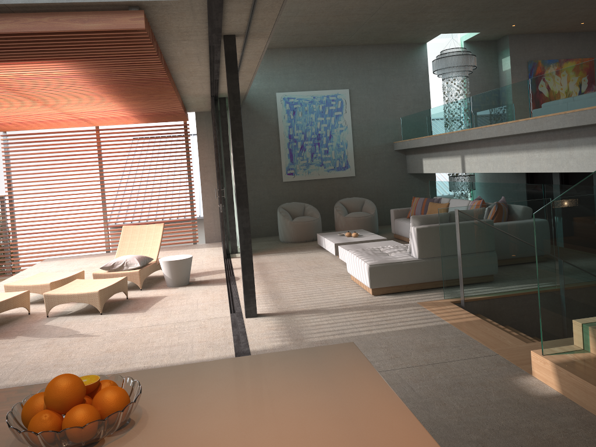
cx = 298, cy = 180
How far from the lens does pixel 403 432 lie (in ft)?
3.89

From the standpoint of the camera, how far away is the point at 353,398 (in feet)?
4.51

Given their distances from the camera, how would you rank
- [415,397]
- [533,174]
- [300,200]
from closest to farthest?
[415,397], [533,174], [300,200]

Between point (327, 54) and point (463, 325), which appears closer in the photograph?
point (463, 325)

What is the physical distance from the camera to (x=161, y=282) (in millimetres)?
7646

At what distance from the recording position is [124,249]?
803 cm

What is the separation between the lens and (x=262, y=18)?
4.82 m

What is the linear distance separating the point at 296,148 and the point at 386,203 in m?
2.53

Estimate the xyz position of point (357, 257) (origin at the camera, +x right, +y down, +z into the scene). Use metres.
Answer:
(0.72, 0.94, 6.28)

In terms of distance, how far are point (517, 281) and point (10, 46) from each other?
5543 mm

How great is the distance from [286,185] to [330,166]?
3.76 ft

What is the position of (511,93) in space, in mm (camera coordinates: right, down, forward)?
(3211, -1308, 7743)

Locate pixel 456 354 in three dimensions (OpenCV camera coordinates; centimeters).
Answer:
(122, 134, 396)

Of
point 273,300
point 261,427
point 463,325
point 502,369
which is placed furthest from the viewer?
point 273,300

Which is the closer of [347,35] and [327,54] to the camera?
[347,35]

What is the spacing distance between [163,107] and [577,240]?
7283mm

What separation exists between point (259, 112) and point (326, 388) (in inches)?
417

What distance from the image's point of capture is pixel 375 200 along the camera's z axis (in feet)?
40.2

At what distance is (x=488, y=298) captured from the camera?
216 inches

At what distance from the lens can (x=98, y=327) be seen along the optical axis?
18.1 ft

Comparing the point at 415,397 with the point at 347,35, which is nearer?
the point at 415,397

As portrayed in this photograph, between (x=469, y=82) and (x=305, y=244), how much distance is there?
5.99 metres

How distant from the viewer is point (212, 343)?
15.5 ft
